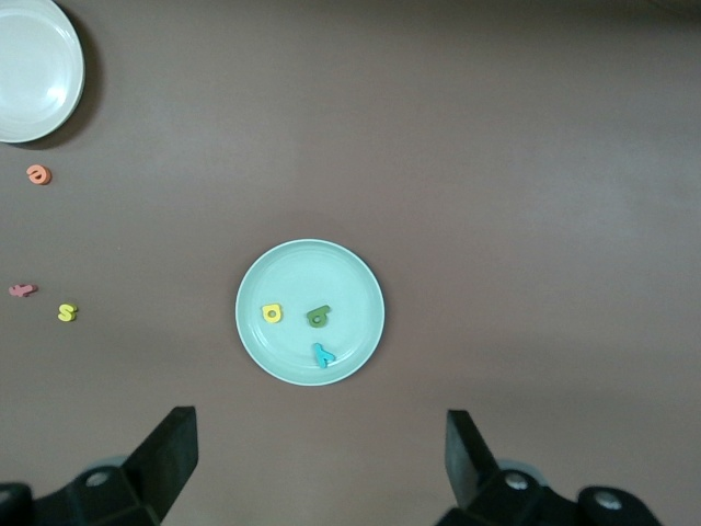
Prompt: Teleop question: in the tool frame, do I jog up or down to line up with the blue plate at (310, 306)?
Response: The gripper should go down.

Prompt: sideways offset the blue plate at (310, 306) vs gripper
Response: Close to 4.4 centimeters left.

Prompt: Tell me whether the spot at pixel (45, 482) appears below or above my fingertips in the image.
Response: The spot at pixel (45, 482) appears below the fingertips in the image.

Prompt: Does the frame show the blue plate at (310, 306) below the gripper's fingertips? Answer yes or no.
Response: No.

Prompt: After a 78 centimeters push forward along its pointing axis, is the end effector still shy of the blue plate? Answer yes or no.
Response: no

